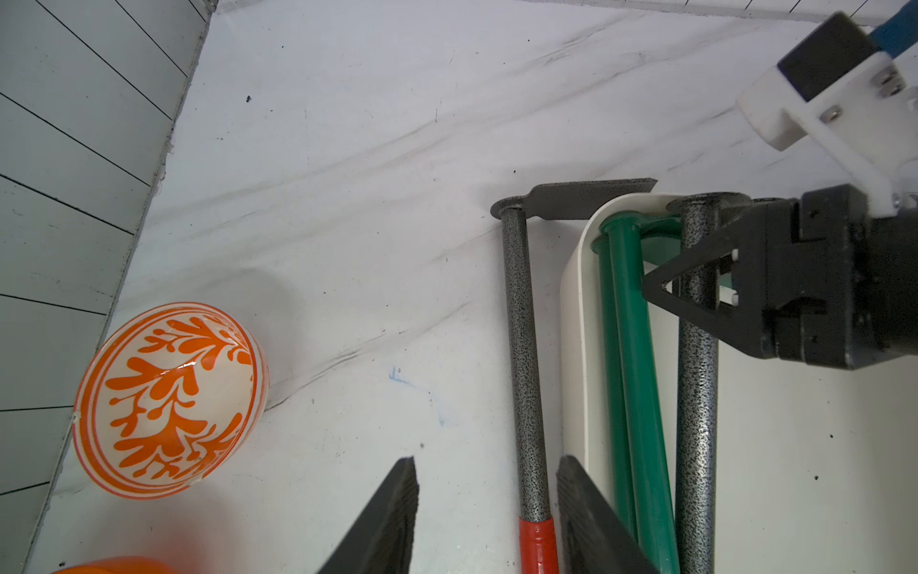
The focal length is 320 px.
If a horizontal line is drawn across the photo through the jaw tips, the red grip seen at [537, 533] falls below it.
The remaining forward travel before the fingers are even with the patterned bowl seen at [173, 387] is 121 mm.
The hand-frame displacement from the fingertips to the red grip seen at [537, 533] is 46 mm to the right, 158 mm down and 67 mm forward.
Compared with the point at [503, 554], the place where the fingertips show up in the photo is higher.
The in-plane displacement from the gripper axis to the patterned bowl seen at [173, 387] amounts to 223 mm to the left and 83 mm down.
